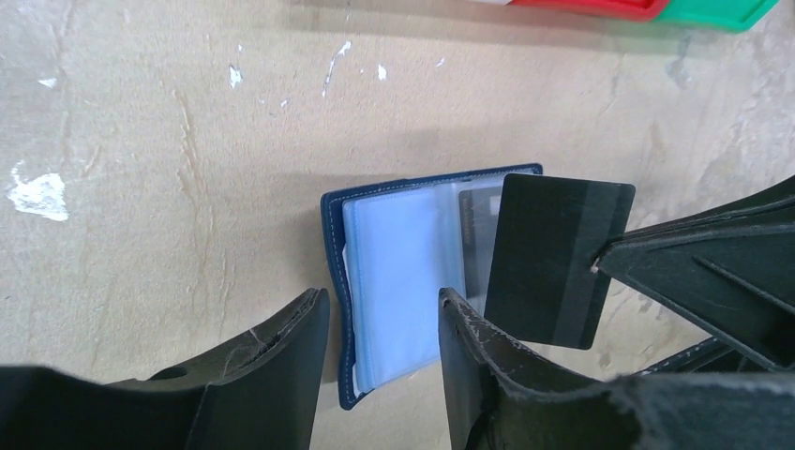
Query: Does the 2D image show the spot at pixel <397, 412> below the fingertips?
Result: yes
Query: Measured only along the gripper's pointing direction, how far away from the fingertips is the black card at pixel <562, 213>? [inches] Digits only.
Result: 1.6
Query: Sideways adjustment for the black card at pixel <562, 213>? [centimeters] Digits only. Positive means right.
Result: 7.6
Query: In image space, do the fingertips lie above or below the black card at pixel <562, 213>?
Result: below
